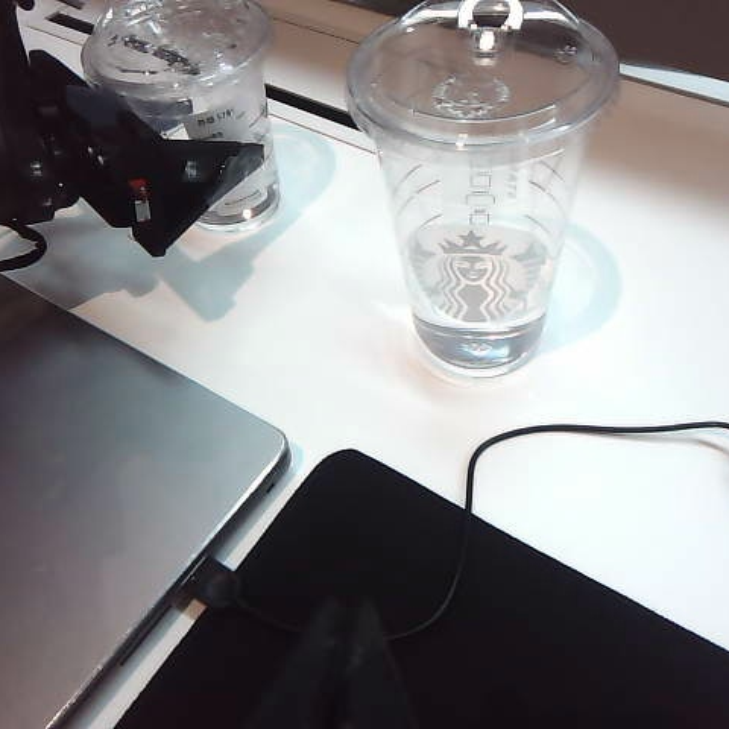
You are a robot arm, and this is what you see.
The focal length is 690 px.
sideways + vertical offset from gripper axis to the taller cup seen at <479, 97>
Give it in millimetres.
Roughly 26mm to the right and 36mm up.
So is the laptop seen at <84, 471> left of the fingers, or right of them?
Left for the laptop seen at <84, 471>.
How far ahead of the fingertips is the laptop seen at <84, 471>, measured along the gripper's pointing direction? Give it in millimetres.
That'd be 165mm.
